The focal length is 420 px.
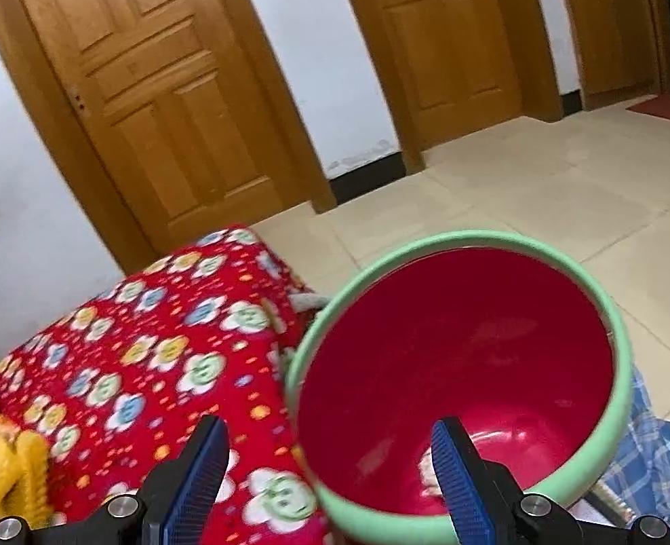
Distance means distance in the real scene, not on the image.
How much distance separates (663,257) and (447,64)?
4.582ft

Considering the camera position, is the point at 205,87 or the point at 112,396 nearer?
the point at 112,396

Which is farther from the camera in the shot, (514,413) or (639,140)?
(639,140)

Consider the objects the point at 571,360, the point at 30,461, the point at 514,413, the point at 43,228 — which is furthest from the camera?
the point at 43,228

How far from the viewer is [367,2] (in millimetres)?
1451

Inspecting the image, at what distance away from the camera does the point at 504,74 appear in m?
1.945

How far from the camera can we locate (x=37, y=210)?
4.709 ft

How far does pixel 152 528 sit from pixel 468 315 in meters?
0.337

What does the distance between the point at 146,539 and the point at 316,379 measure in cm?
27.0

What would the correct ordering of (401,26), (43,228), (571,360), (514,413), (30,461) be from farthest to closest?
(401,26) → (43,228) → (514,413) → (571,360) → (30,461)

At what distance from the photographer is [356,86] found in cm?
161.0

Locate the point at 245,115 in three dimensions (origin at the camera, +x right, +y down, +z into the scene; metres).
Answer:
(-0.394, -0.701, 1.748)

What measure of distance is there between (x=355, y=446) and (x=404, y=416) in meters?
0.076

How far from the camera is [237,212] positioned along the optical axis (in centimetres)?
195.2

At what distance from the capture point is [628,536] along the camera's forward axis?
5.7 cm

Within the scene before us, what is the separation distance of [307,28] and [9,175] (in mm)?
1347

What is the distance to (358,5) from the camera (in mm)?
1449

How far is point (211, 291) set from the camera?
1.209ft

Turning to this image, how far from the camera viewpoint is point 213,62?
160.1 centimetres

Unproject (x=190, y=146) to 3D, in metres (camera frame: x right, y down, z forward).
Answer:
(-0.644, -0.574, 1.755)

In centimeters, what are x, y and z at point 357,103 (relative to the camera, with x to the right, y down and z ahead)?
(9.1, -70.4, 164.7)

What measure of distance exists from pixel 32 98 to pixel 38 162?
27.4 centimetres
